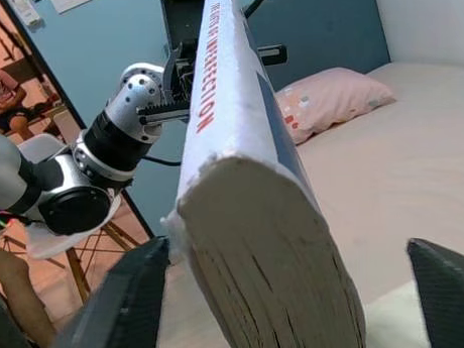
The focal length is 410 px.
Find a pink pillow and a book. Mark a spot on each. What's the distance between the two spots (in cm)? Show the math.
Pink pillow: at (334, 96), depth ~ 114.1 cm
Book: at (253, 285), depth ~ 10.5 cm
Offset across the image ~ 37.6 cm
Depth offset = 114.1 - 10.5 = 103.6 cm
Straight-line distance = sqrt(offset across the image**2 + depth offset**2) = sqrt(37.6**2 + 103.6**2) = 110.2 cm
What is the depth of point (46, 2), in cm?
131.9
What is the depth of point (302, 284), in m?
0.109
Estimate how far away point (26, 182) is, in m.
0.396
